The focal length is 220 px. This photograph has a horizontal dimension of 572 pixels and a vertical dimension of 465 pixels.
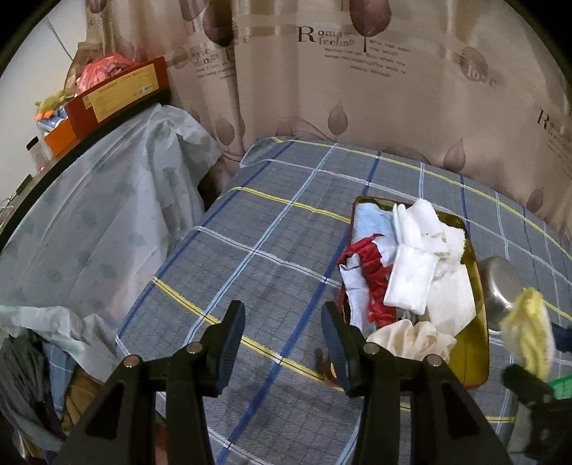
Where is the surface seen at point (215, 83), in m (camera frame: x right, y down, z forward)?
(-0.149, -0.361, 0.373)

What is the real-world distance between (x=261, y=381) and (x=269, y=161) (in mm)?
406

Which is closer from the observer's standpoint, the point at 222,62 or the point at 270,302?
the point at 270,302

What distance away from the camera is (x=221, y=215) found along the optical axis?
1.151 ft

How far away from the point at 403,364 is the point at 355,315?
0.410 ft

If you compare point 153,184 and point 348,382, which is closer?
point 348,382

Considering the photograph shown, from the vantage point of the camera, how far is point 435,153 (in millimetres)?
370

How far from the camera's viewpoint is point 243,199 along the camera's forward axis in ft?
1.218

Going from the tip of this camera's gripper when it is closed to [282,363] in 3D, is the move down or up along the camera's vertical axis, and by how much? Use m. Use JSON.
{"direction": "down", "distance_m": 0.085}

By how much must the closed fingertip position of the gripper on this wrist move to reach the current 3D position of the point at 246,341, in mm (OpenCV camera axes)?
(-39, 69, 89)

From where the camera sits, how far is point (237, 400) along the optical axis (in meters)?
0.178

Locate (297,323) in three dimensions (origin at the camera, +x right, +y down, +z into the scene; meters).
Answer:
(0.017, 0.085, 0.230)

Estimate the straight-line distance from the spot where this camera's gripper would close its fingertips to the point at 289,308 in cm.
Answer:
11.7

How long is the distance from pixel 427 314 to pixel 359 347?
0.153m

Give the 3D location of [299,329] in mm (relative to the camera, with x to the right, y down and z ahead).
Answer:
(18, 90, 225)

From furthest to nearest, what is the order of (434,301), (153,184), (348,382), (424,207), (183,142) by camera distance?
1. (183,142)
2. (153,184)
3. (424,207)
4. (434,301)
5. (348,382)

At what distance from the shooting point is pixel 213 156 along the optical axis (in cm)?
73.2

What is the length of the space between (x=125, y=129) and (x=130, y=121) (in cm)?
3.1

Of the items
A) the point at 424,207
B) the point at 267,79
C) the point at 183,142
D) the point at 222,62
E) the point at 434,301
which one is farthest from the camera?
the point at 183,142

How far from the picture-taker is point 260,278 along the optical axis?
10.64 inches

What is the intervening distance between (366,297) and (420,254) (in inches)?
2.67

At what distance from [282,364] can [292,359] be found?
12 mm

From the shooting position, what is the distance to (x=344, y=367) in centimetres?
7.1

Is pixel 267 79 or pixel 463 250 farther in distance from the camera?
pixel 267 79

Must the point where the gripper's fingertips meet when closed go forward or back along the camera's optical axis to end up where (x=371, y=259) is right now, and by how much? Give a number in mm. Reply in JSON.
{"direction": "forward", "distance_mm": 56}

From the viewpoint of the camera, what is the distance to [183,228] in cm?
77.4

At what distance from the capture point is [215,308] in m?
0.247
